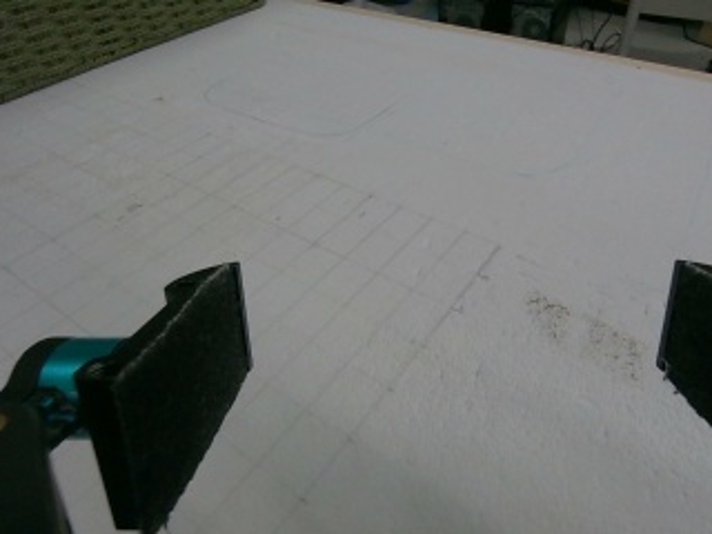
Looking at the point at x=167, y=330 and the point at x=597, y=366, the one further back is the point at x=597, y=366.
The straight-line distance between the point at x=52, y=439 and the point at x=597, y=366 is 173 mm.
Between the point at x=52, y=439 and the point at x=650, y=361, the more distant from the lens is the point at x=650, y=361.
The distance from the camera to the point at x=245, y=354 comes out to 101 mm.
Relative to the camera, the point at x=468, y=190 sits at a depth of 266 mm.
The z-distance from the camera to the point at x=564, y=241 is 229 mm.
